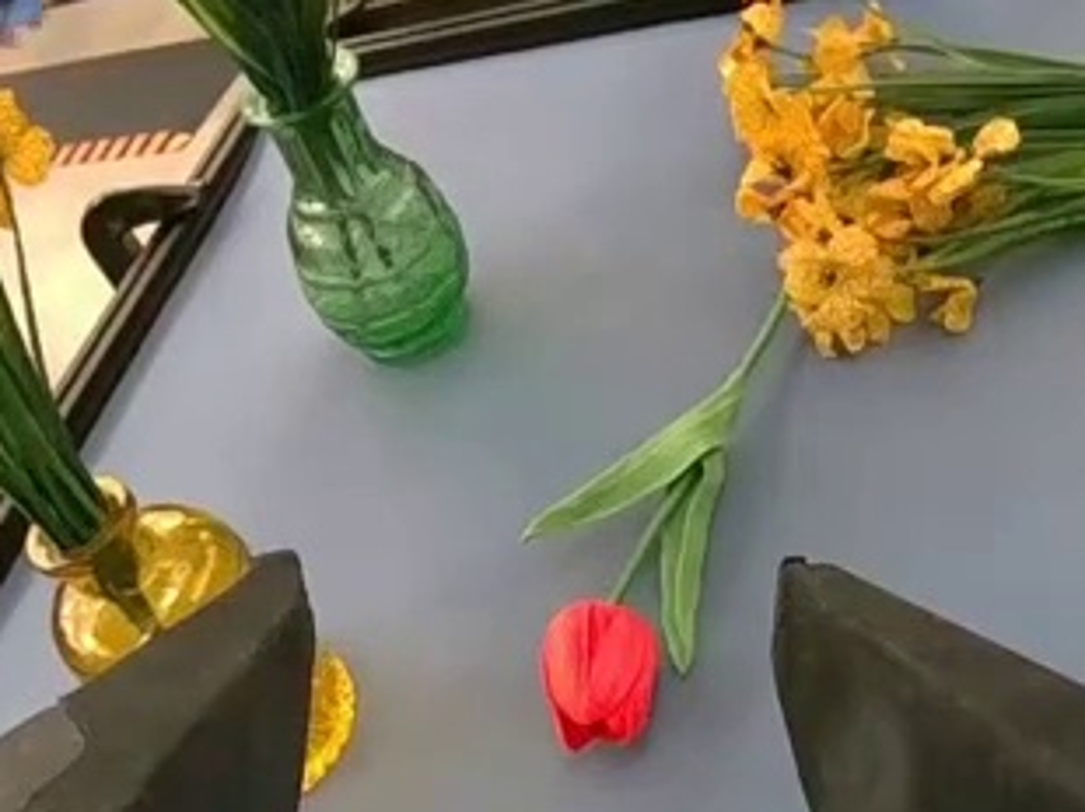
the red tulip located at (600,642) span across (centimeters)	3
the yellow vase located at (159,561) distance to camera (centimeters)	33
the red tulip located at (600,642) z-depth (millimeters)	341
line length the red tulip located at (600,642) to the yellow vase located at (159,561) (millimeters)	132
